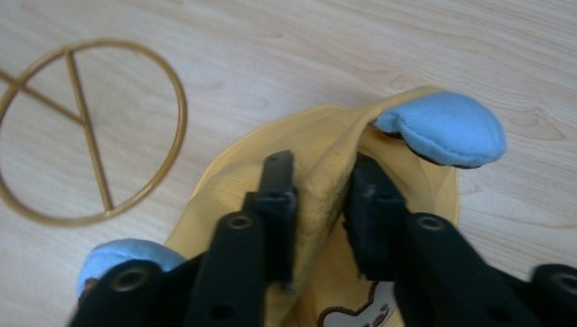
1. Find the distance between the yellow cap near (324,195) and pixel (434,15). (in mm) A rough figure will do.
241 mm
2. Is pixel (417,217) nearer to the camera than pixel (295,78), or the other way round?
pixel (417,217)
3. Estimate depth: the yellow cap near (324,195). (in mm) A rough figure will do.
89 mm
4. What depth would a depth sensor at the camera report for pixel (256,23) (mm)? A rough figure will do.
258 mm
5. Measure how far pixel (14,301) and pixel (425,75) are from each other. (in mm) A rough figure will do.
346 mm
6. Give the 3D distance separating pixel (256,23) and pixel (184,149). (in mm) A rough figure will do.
126 mm
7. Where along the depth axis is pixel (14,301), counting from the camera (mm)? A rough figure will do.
206 mm
